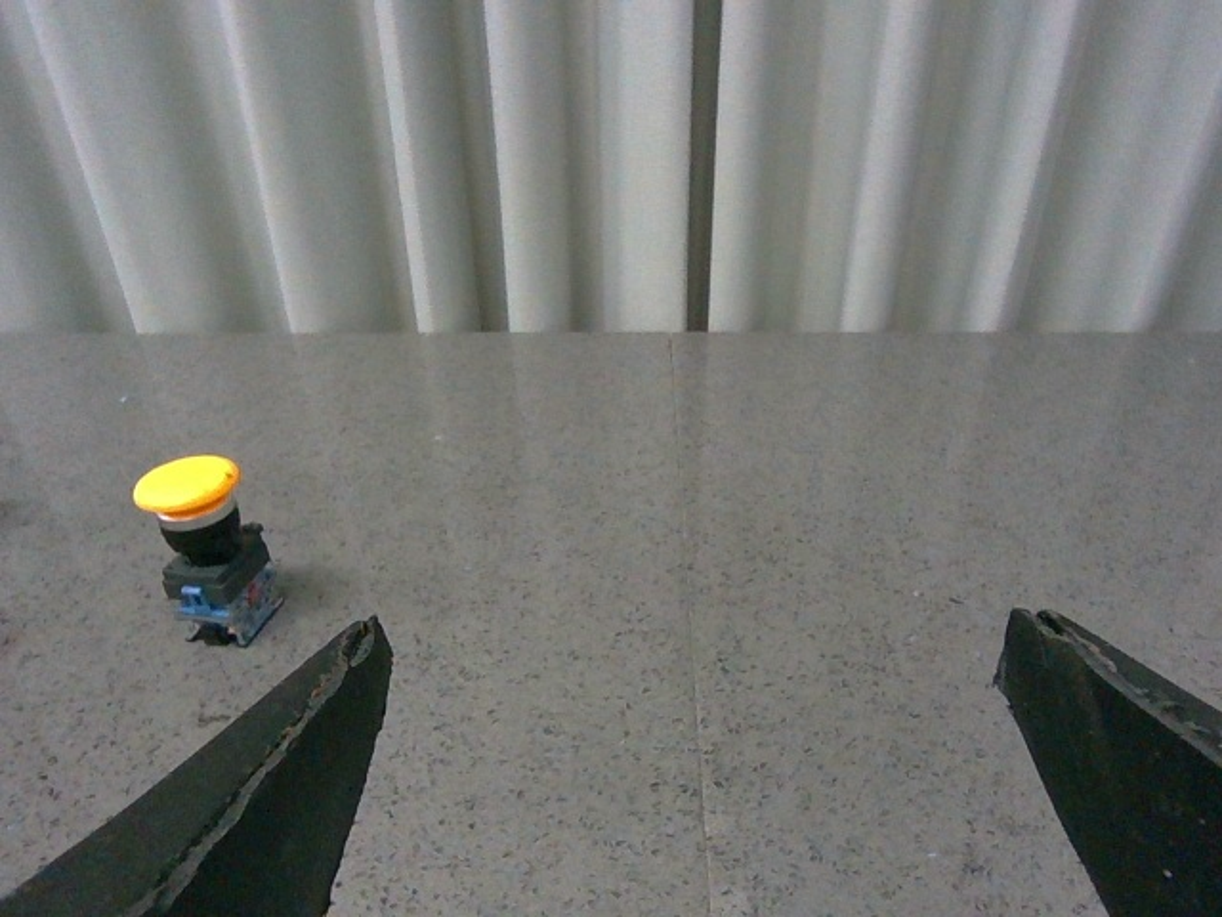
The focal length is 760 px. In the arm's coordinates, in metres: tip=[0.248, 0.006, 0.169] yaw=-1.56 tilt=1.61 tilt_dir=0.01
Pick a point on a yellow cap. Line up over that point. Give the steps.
Yellow cap: pixel (184, 488)
Going straight down, the gripper lands: below the image
Offset right in the image: about -0.177 m
Offset up in the image: about 0.178 m
Image right, in the arm's axes = (cos(yaw), sin(yaw)) = (cos(-1.56), sin(-1.56)) = (0.011, -1.000)
Image up, in the arm's axes = (-sin(yaw), cos(yaw)) = (1.000, 0.011)
Move = offset right * image right + offset up * image up = -0.177 * (0.011, -1.000) + 0.178 * (1.000, 0.011) = (0.176, 0.179) m
Goal = tip + move = (0.248, 0.006) + (0.176, 0.179) = (0.424, 0.185) m
Distance to move = sqrt(0.176^2 + 0.179^2) = 0.251 m
Lined up to begin with (within 0.02 m)? 0.251 >= 0.02, so no
